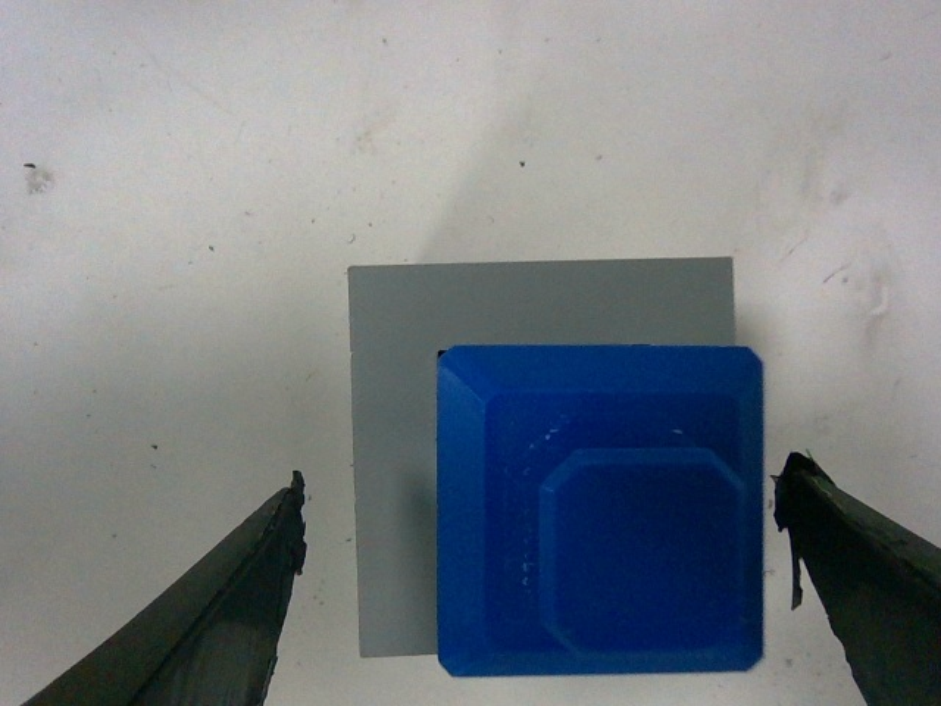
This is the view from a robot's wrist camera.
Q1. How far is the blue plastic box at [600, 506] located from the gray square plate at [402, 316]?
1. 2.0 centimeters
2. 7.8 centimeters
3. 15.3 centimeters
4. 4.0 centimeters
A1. 2. 7.8 centimeters

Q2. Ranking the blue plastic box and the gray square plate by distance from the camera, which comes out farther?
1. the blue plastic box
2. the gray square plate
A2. 2. the gray square plate

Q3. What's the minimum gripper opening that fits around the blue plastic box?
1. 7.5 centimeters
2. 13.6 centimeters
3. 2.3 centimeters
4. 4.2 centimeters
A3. 4. 4.2 centimeters

